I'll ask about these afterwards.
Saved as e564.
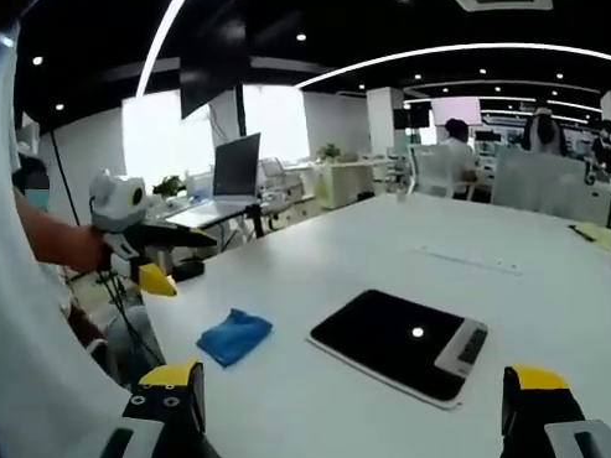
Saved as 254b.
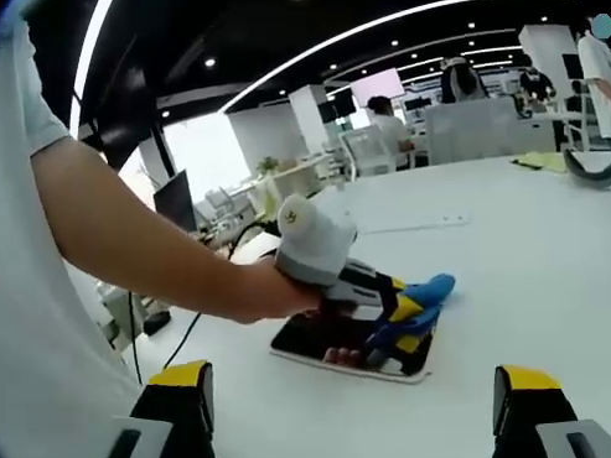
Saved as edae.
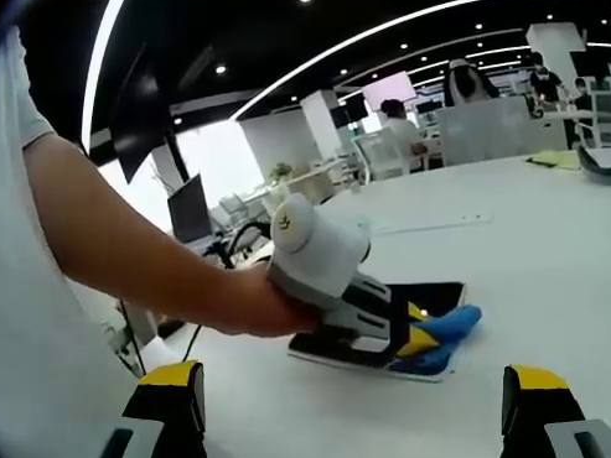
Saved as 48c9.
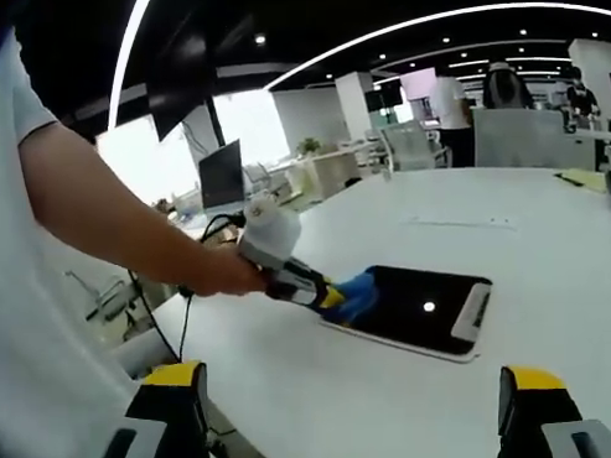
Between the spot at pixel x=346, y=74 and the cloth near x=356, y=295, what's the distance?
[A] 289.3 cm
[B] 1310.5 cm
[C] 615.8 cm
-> [C]
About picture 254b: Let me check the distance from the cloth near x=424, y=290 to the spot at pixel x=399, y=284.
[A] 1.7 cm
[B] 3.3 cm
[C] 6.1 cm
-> [B]
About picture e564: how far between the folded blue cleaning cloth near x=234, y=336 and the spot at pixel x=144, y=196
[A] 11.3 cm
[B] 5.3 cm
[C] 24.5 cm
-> [C]
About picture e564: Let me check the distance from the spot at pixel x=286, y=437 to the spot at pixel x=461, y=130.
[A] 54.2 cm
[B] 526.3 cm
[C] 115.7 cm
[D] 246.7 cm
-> [D]
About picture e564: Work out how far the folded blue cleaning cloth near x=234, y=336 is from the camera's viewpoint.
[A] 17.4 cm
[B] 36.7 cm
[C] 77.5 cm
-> [B]
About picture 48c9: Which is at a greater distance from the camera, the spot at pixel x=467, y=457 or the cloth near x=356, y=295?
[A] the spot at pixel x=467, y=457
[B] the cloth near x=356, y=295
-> [B]
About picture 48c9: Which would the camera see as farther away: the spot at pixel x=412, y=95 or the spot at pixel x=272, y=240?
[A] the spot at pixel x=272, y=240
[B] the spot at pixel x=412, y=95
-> [B]
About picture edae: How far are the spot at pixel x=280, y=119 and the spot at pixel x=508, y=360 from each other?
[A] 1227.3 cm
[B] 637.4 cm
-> [B]
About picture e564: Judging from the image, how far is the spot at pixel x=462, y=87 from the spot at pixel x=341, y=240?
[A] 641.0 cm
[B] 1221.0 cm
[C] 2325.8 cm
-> [A]
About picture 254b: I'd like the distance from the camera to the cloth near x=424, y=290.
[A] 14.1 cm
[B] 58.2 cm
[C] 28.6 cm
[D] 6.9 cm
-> [C]
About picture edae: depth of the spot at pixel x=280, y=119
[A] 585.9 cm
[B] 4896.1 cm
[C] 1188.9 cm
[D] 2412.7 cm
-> [A]
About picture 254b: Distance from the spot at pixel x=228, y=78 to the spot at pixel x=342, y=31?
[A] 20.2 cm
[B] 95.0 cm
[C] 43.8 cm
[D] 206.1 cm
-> [D]
